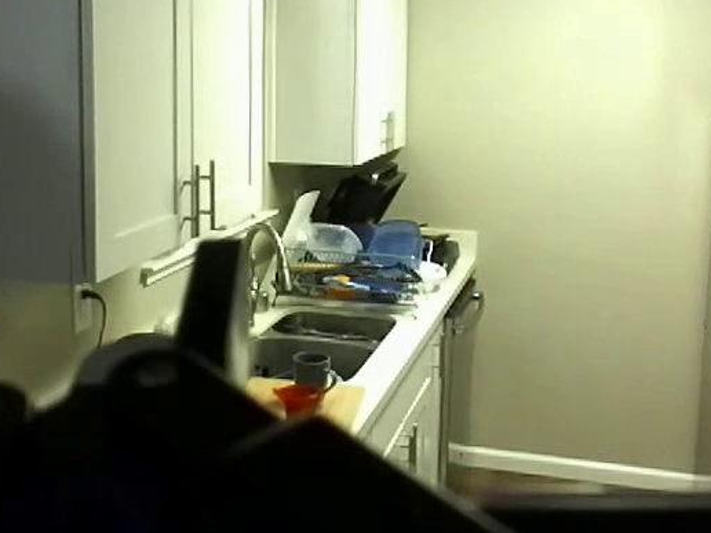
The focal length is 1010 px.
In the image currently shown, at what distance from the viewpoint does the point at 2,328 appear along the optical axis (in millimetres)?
2075

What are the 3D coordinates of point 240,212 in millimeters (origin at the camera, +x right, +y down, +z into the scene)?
(-286, -135, 2493)

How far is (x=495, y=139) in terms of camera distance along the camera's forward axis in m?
4.299

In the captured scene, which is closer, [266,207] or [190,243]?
[190,243]

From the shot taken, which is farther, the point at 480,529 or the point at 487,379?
the point at 487,379

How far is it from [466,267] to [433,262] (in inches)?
5.91

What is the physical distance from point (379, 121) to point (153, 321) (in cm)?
147.8

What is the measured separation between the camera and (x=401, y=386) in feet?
9.838

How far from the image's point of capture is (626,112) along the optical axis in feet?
13.569

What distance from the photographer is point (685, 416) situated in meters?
4.391

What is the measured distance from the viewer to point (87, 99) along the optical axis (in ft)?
5.592

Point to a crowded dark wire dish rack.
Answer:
[335,287]

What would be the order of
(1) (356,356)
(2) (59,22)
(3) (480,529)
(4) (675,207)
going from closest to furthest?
(3) (480,529) < (2) (59,22) < (1) (356,356) < (4) (675,207)

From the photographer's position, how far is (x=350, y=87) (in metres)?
3.564

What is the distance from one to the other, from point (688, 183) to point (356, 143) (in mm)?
1456

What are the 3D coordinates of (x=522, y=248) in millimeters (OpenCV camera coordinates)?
(720, -82, 4387)

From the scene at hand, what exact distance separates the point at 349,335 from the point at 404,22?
1539mm

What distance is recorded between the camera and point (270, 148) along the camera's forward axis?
367.3cm
